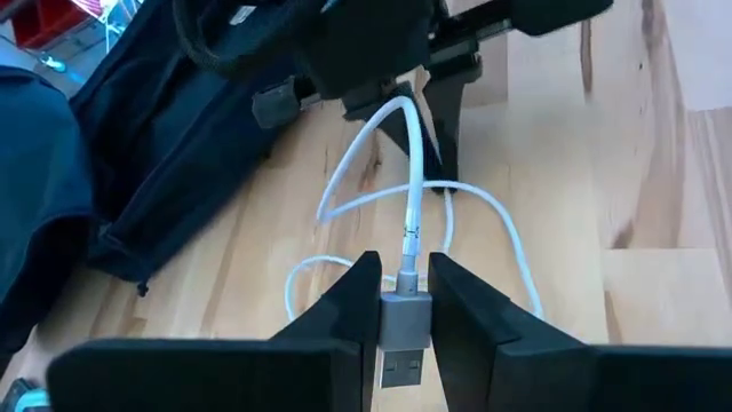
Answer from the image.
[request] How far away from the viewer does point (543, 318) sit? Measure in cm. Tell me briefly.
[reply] Relative to the camera, point (543, 318) sits at a depth of 18.4 cm.
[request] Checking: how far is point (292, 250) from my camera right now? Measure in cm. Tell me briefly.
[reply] Looking through the camera, point (292, 250) is about 28.4 cm away.
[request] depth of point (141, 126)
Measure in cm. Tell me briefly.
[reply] From the lens, point (141, 126) is about 48.6 cm away.
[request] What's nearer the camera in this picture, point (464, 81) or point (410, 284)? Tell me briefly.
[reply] The nearer to the camera, of point (464, 81) and point (410, 284), is point (410, 284).
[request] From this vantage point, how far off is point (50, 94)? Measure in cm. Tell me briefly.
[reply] Point (50, 94) sits 40.5 cm from the camera.
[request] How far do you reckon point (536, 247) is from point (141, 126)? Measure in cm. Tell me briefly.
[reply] The distance of point (536, 247) from point (141, 126) is about 50.3 cm.
